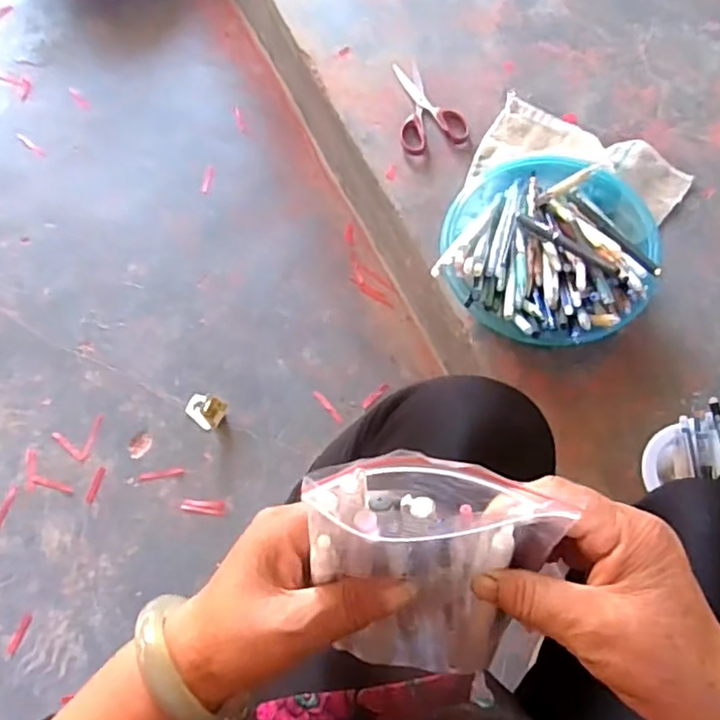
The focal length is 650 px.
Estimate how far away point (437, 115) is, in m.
0.83
